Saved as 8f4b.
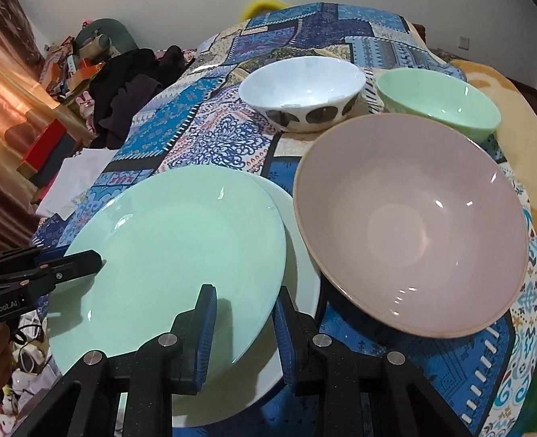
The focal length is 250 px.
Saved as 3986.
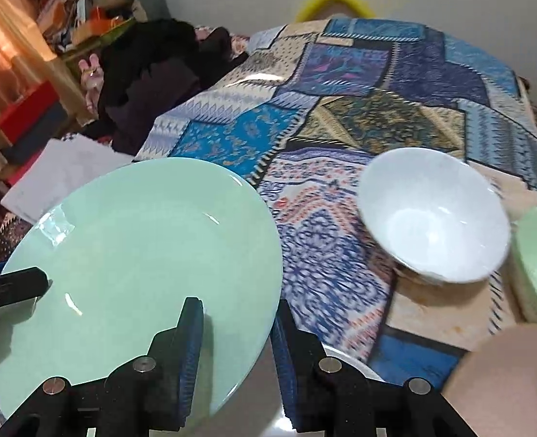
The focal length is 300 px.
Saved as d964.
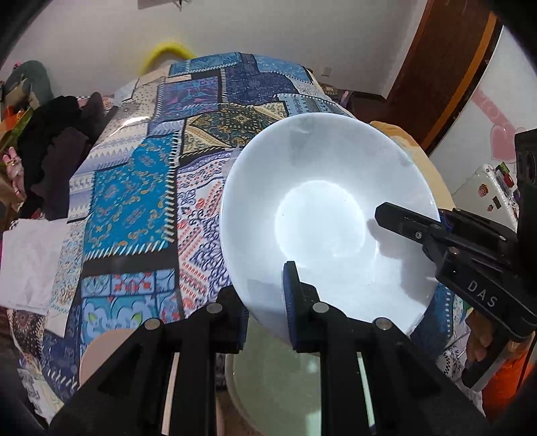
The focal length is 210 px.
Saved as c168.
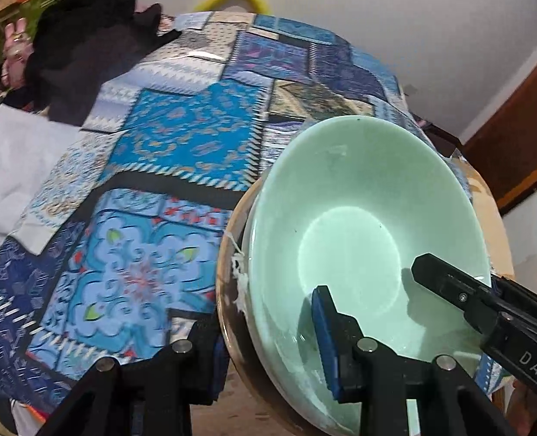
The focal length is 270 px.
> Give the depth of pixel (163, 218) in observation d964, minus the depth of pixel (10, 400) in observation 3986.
7.0 inches
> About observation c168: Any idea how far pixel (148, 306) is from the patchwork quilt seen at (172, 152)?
7.3 inches
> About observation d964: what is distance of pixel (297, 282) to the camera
3.7 inches
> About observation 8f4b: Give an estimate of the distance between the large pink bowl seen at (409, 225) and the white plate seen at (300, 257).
3.4 inches
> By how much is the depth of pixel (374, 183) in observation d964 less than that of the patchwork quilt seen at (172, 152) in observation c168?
6.2 inches
